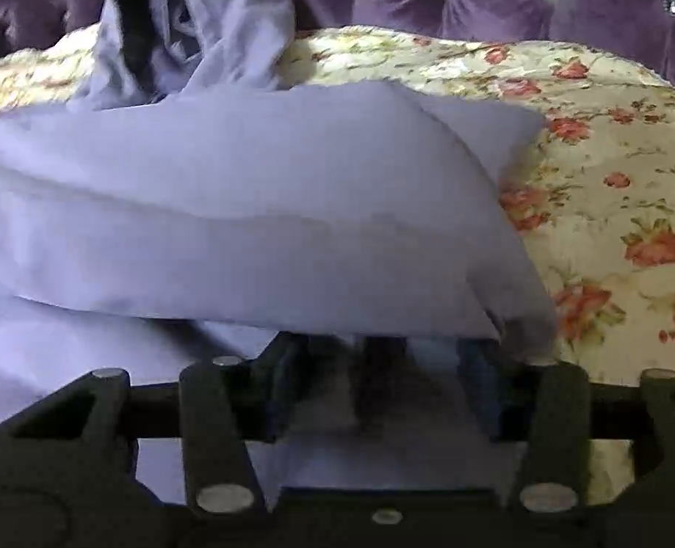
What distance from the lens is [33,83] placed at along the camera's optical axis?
464 millimetres

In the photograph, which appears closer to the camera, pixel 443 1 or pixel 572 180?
pixel 572 180

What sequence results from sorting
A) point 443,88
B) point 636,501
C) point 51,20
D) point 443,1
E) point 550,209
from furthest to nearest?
1. point 51,20
2. point 443,1
3. point 443,88
4. point 550,209
5. point 636,501

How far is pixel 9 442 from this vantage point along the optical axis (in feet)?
0.21

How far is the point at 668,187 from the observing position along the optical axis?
0.654 feet

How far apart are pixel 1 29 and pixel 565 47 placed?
2.483 feet

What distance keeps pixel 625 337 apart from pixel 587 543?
11.2 centimetres

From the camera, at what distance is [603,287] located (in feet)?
0.53

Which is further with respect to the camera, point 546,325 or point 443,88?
point 443,88

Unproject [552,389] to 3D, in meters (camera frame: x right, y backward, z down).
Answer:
(0.034, -0.082, 0.019)

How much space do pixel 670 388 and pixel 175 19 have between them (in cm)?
42.9

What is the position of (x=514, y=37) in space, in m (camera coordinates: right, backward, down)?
(0.127, -0.355, -0.171)

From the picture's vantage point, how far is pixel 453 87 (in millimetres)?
305

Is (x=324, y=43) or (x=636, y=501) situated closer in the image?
(x=636, y=501)

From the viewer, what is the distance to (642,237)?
0.573 ft

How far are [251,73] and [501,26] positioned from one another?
0.19m

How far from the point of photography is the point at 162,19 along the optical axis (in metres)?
0.39

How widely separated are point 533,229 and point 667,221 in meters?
0.05

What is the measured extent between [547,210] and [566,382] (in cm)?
13.3

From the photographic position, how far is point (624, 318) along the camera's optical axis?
0.491ft

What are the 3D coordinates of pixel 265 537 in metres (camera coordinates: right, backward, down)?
(-0.008, -0.055, 0.029)

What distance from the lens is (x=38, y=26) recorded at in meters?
0.64

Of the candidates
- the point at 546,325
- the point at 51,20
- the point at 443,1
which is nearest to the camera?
the point at 546,325
